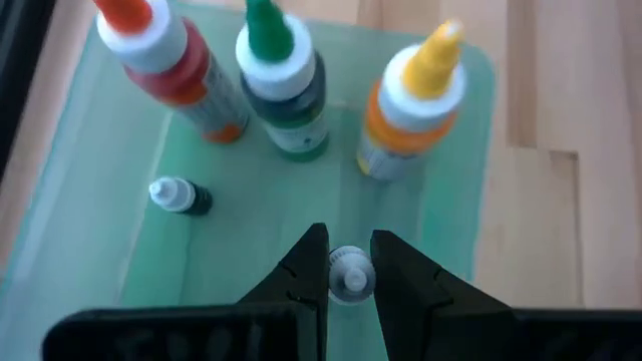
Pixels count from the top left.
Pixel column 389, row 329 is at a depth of 8.3 cm.
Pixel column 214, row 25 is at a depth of 22.0 cm.
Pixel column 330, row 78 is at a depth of 21.0 cm.
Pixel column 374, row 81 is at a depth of 20.8 cm.
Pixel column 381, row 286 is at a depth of 8.8 cm.
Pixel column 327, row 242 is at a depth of 9.2 cm.
